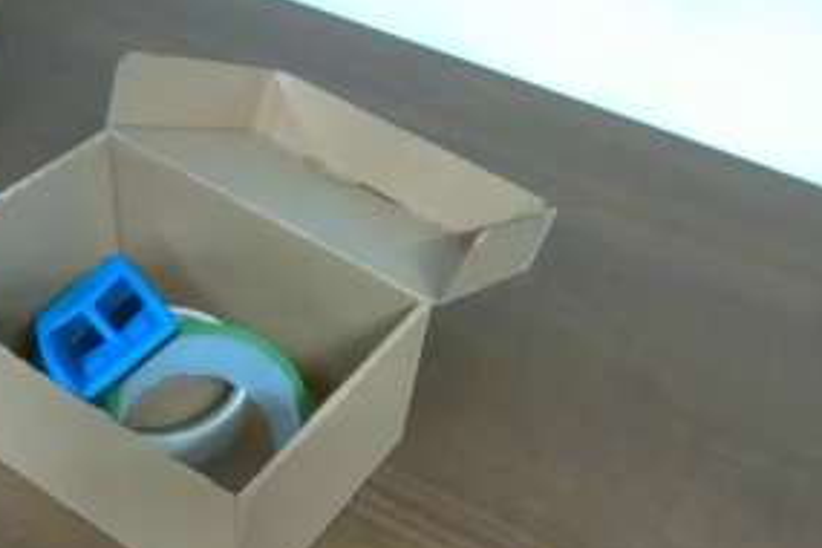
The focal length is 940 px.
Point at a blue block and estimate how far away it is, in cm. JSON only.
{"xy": [105, 324], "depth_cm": 39.8}
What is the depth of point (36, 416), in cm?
39.4
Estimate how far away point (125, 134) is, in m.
0.466
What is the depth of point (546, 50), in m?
0.699
